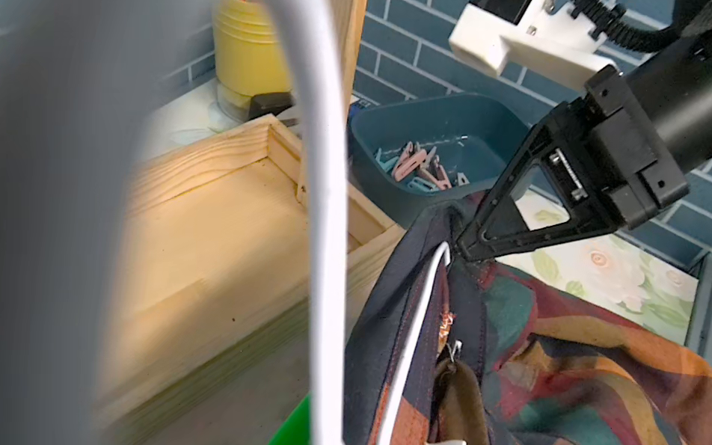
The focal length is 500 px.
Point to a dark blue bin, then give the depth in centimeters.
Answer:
(432,118), 72.3 centimeters

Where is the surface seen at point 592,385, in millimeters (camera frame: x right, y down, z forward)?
(142, 93, 294)

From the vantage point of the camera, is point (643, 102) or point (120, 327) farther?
point (120, 327)

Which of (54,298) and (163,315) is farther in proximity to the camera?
(163,315)

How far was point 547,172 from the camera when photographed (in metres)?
0.271

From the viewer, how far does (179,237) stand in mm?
531

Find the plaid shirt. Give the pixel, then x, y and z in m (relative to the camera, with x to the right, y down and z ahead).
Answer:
(579, 404), at (0.130, 0.101, 0.285)

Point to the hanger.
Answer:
(324,265)

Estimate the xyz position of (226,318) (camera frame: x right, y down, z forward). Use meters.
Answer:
(-0.125, 0.089, 0.474)

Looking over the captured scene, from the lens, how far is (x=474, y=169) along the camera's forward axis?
70.2 centimetres

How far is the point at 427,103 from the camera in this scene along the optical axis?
27.75 inches

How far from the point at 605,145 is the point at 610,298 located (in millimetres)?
412

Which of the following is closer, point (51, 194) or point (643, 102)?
point (51, 194)

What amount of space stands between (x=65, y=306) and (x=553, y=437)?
265 millimetres

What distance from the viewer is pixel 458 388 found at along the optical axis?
250 millimetres

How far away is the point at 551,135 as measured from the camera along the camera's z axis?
262mm

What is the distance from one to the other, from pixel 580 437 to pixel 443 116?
0.526m

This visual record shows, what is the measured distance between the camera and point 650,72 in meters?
0.254

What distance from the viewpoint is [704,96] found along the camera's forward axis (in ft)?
0.784

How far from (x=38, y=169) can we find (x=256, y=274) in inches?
18.36
